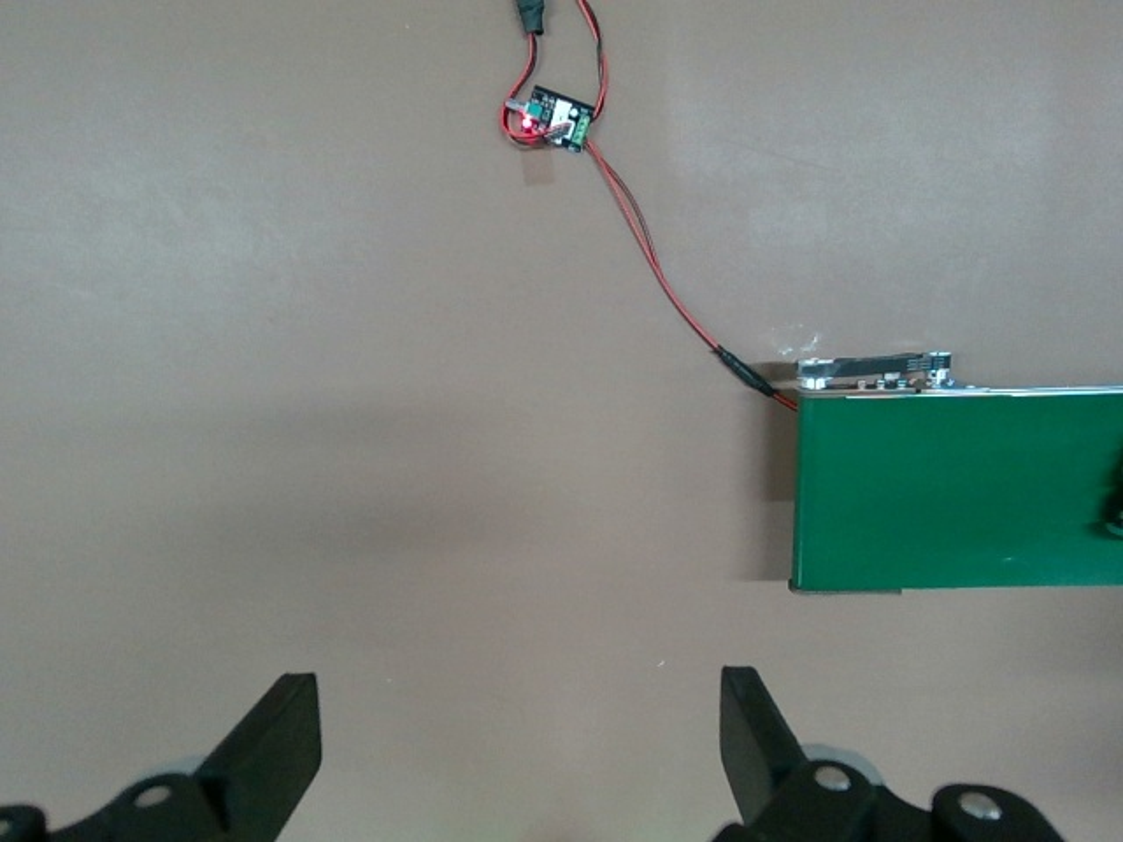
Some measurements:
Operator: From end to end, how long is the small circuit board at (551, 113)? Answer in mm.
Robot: 50 millimetres.
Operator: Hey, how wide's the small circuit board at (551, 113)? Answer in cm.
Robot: 3.4 centimetres.
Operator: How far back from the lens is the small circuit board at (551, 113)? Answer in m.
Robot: 0.508 metres.
